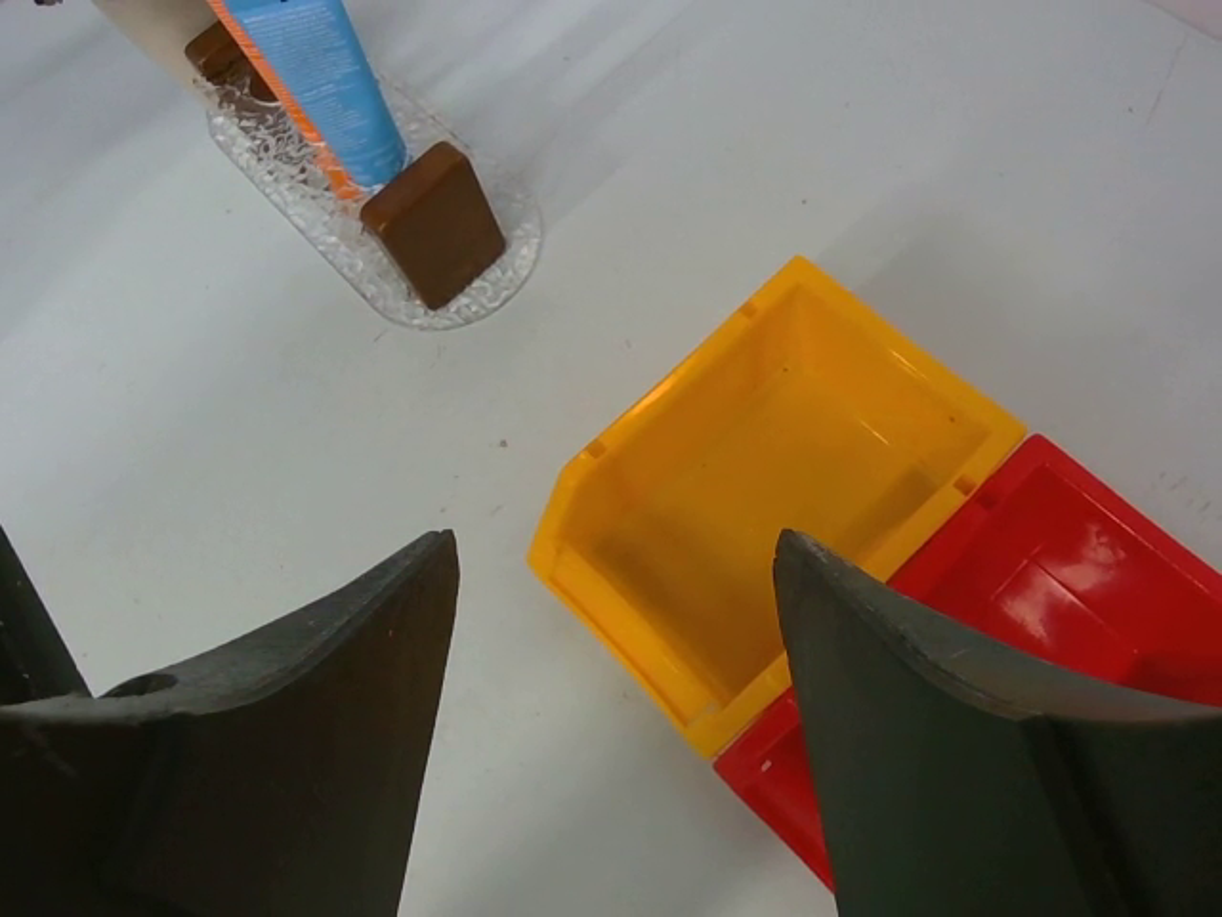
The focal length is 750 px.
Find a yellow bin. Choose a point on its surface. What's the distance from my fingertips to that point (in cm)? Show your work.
Where the fingertips would meet: pixel (613, 547), depth ≈ 14.9 cm
Yellow bin: pixel (812, 421), depth ≈ 37.7 cm
Ahead = object depth - fingertip depth = 37.7 - 14.9 = 22.8 cm
Right of the fingertips ≈ 9.9 cm
Down from the fingertips ≈ -3.8 cm
Total distance = √(ahead² + right² + down²) = √(22.8² + 9.9² + (-3.8)²) = 25.1 cm
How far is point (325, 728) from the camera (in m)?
0.083
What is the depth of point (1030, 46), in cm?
43.5
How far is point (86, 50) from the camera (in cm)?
55.1
